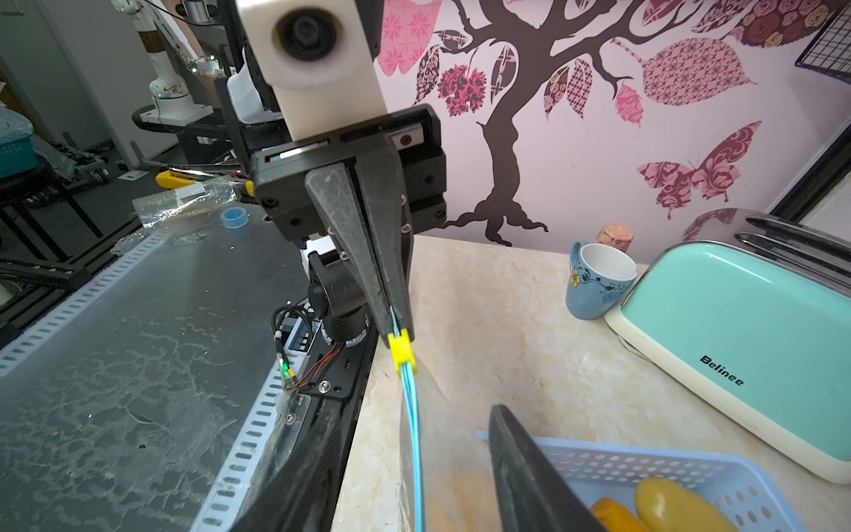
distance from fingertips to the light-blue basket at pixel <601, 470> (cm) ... 32.9
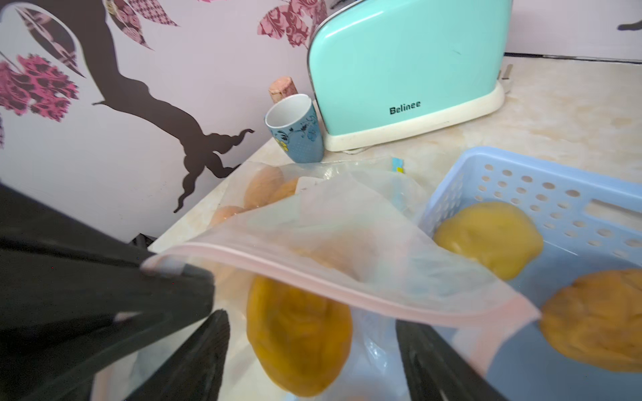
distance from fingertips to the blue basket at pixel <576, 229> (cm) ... 25.5
